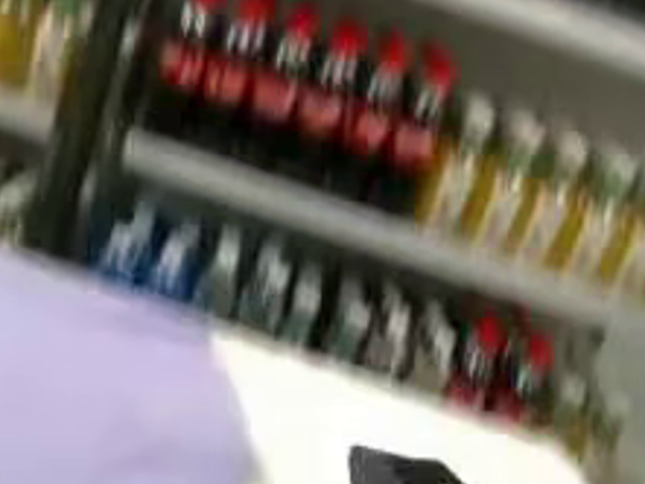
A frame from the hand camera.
The distance between the lens and the spot at (617, 91) is 1.5 m.
The spot at (360, 1) lies at roughly 1.4 m from the camera.
Along the camera's viewing axis, the spot at (523, 147) is 1.3 m out.
